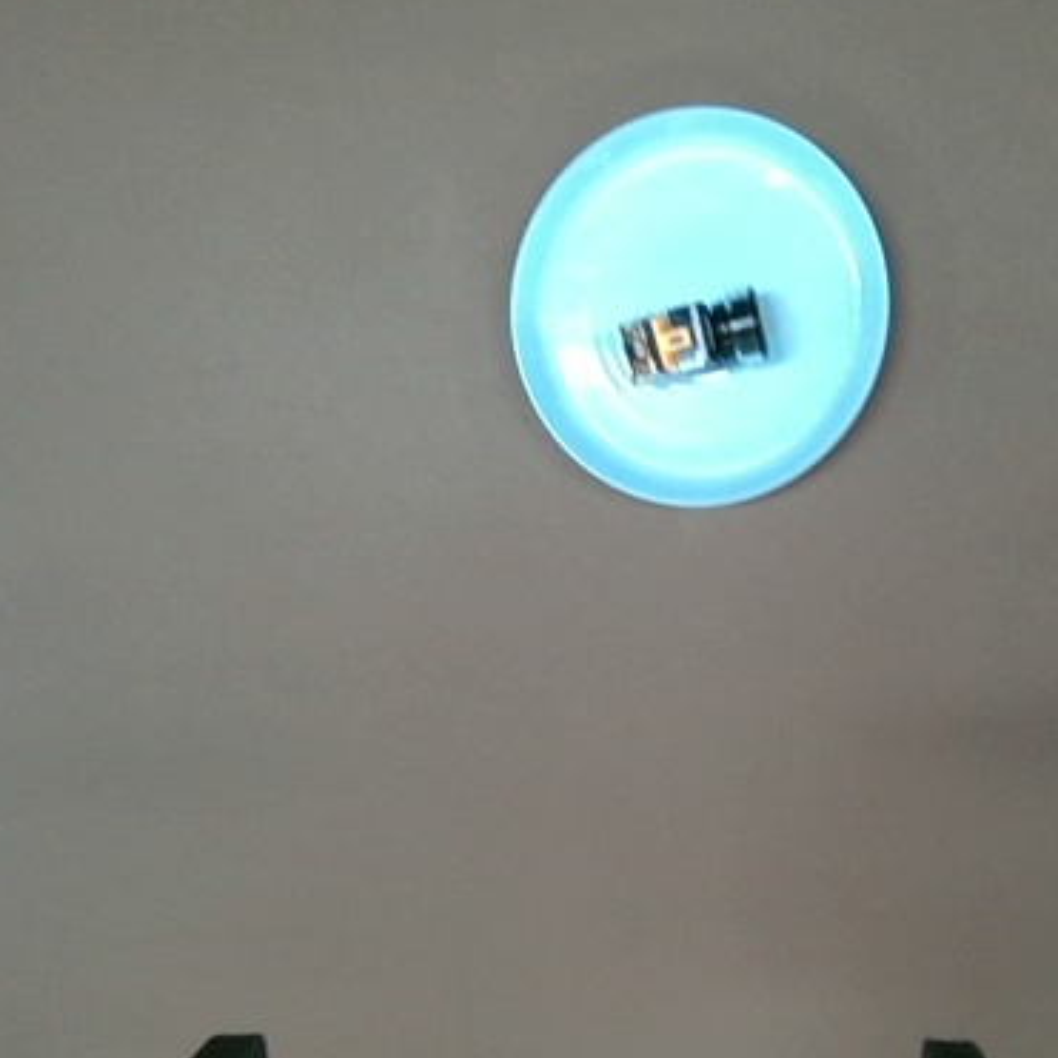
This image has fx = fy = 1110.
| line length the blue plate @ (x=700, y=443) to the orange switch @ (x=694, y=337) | 6 centimetres. |
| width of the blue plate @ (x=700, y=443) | 19 centimetres. |
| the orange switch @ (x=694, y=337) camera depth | 52 centimetres. |
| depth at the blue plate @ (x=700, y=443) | 56 centimetres. |
